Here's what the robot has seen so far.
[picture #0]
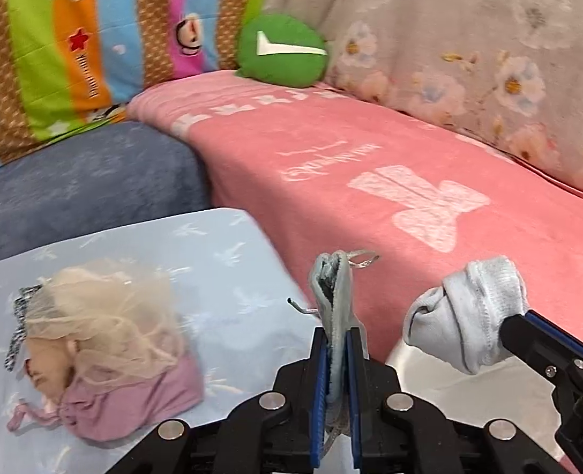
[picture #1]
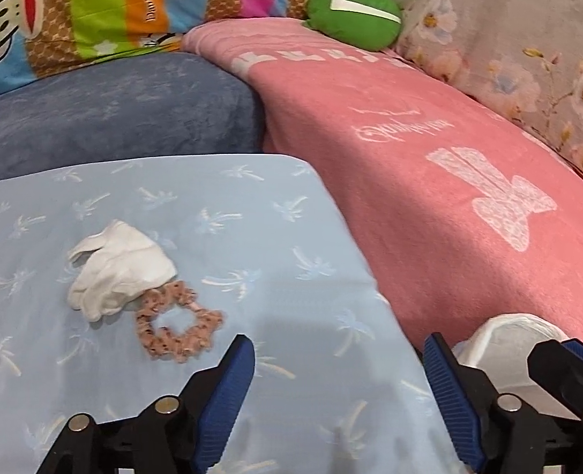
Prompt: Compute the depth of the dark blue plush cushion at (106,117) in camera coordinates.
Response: I'd say 51.8 cm.

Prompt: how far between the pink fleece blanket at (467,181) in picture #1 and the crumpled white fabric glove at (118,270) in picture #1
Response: About 47.8 cm.

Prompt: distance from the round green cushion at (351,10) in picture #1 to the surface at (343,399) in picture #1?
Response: Approximately 115.2 cm.

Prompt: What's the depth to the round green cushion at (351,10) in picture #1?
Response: I'd estimate 92.9 cm.

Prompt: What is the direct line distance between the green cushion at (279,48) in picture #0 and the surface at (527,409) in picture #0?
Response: Best guess: 125.9 cm.

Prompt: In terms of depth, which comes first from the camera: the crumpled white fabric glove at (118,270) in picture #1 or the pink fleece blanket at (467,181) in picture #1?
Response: Looks like the crumpled white fabric glove.

